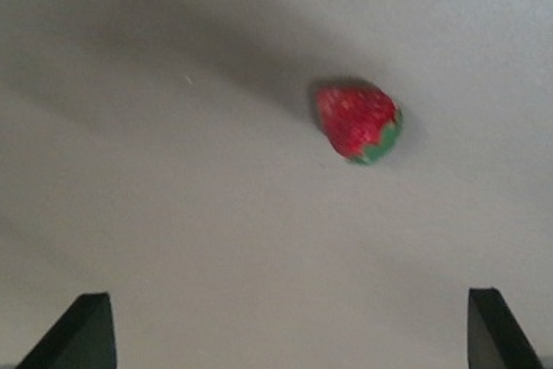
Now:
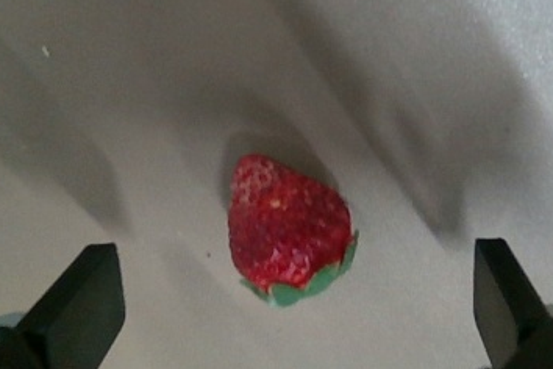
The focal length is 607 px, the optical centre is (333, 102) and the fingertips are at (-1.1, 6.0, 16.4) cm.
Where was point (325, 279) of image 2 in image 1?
[389, 134]
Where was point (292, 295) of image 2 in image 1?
[374, 150]
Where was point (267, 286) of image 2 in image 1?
[359, 145]
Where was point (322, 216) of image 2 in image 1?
[375, 103]
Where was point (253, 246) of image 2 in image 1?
[341, 132]
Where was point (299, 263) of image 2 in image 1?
[369, 129]
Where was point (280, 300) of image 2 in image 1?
[370, 151]
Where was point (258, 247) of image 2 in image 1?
[344, 132]
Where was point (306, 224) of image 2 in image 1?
[367, 109]
